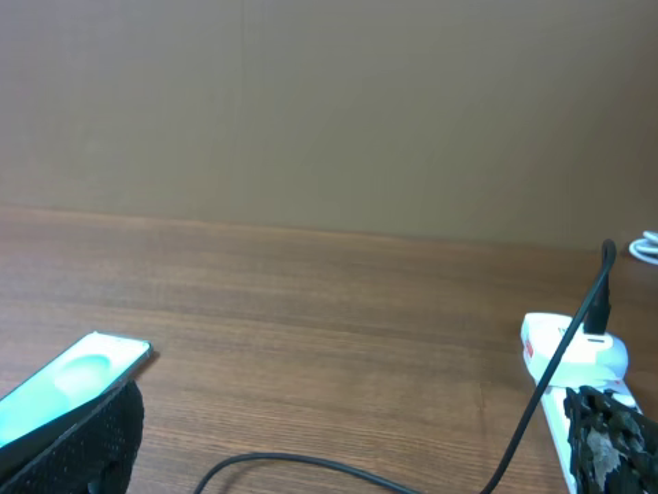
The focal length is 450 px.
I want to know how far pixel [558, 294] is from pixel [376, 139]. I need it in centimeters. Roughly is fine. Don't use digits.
Twenty-nine centimetres.
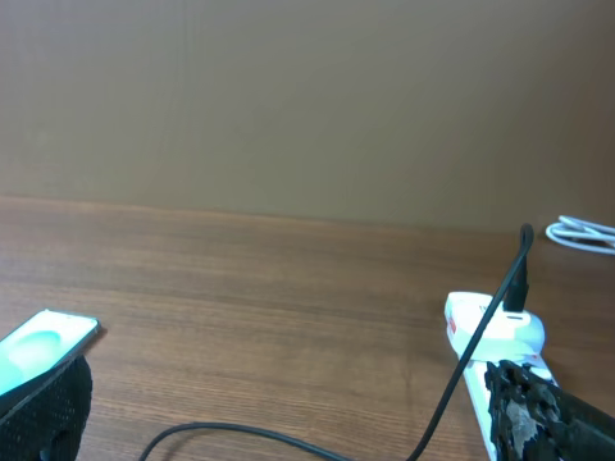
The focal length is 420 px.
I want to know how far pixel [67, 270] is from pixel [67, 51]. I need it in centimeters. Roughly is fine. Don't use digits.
Thirty-two centimetres.
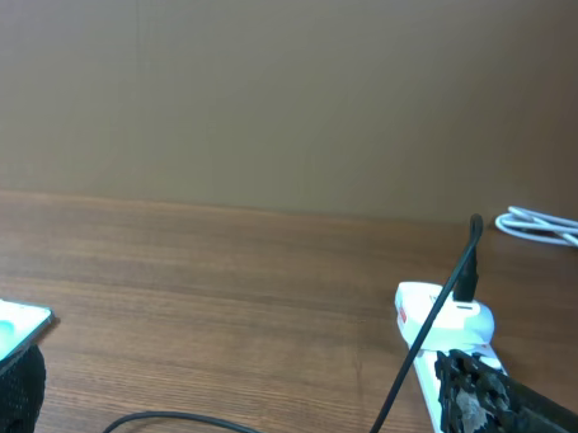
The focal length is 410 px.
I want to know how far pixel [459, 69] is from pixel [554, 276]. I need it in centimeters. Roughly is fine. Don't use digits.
Twenty-eight centimetres.
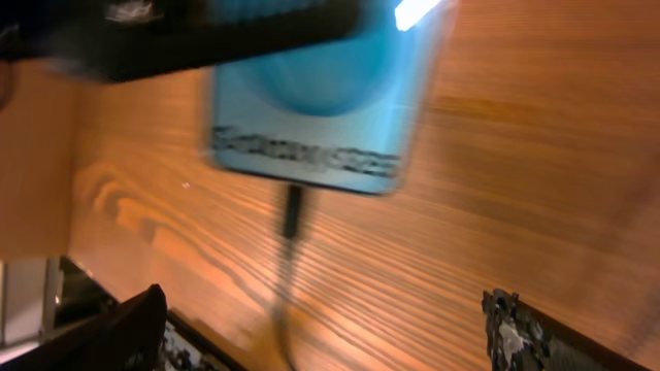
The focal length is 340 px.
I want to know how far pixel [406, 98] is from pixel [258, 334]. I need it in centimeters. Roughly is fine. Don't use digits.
Thirty-nine centimetres.
